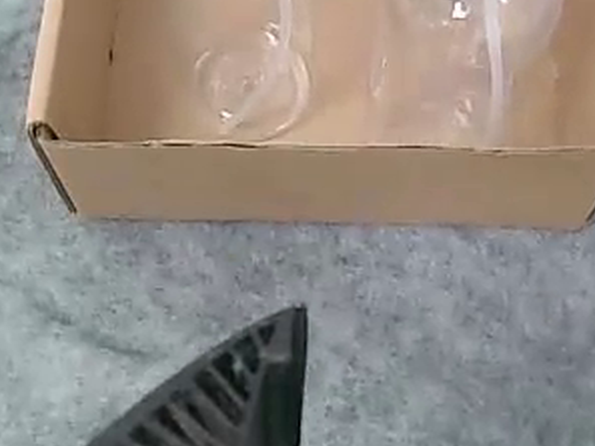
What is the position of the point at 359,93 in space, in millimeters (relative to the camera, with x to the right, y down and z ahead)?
(20, -42, 290)

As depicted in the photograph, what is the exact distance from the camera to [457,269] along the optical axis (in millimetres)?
262

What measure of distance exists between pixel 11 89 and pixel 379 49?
0.118 metres

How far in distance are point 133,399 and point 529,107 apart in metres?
0.148

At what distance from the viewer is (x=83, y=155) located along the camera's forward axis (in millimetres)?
237

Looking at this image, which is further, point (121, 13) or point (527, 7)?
point (121, 13)

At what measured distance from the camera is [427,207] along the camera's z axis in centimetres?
25.8

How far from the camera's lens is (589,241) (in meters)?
0.265

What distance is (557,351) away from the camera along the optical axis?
0.251 metres

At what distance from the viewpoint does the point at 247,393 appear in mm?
116

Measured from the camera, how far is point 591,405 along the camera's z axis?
244 millimetres

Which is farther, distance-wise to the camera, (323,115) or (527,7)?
(323,115)

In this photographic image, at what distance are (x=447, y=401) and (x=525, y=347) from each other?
0.027 meters

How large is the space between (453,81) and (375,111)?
5.5 centimetres

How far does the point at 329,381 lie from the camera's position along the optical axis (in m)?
0.250

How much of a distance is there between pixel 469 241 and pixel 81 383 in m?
0.115

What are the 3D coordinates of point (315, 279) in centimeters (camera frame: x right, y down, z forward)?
(0.5, 1.6, 26.3)

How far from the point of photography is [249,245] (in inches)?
10.56

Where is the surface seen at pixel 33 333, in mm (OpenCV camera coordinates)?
(-72, 30, 259)

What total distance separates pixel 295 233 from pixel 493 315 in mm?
62
